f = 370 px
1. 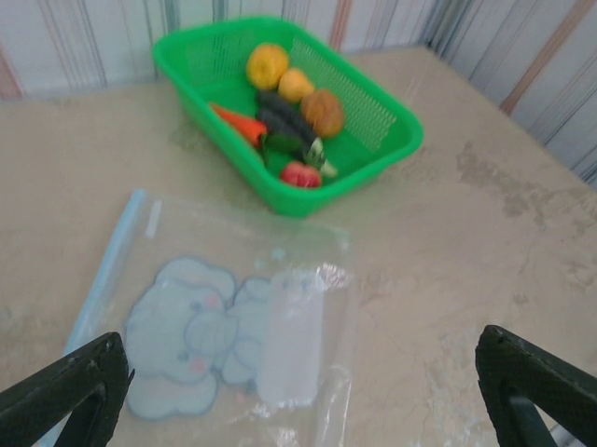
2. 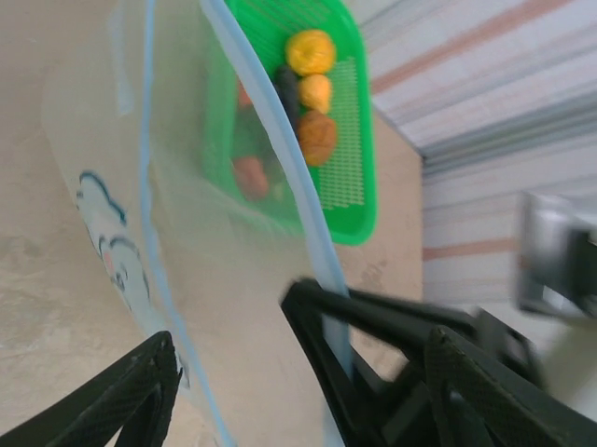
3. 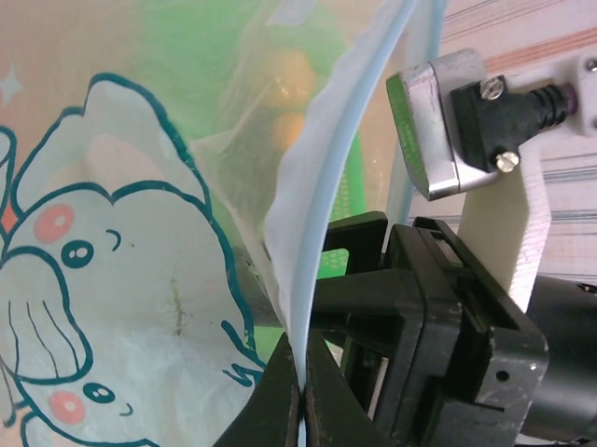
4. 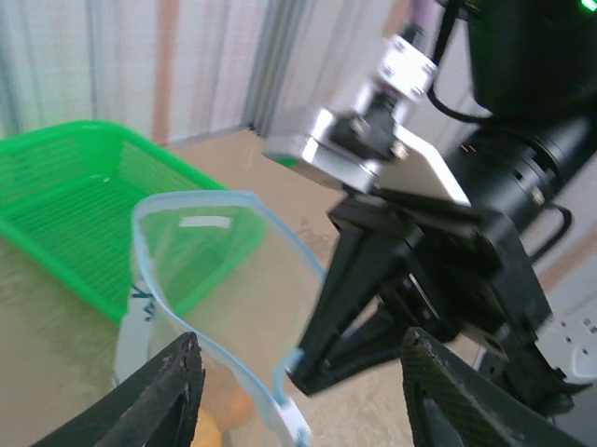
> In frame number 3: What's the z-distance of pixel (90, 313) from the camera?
24.1cm
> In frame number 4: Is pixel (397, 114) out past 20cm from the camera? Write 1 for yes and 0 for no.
0
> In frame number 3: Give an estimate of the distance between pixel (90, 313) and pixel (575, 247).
75.2cm
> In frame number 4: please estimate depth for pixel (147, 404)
6.5cm
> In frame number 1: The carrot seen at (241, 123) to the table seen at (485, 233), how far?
40.1cm
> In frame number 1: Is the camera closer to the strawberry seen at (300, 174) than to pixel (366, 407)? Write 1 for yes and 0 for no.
0
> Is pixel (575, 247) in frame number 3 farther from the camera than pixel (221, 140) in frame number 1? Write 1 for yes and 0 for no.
1
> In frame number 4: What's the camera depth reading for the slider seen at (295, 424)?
16.4cm
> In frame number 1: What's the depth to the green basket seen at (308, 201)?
40.4cm
